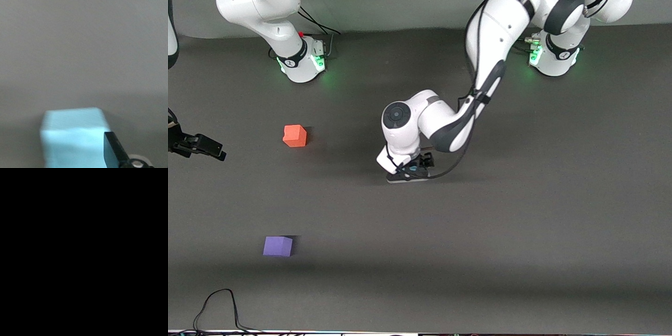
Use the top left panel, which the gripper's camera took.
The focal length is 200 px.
- gripper advance to level with the blue block at (x=73, y=148): 4 cm
- Wrist-cam up/down from the gripper axis toward the blue block at (x=73, y=148): down
- the blue block at (x=73, y=148) side relative to gripper (left/right): right
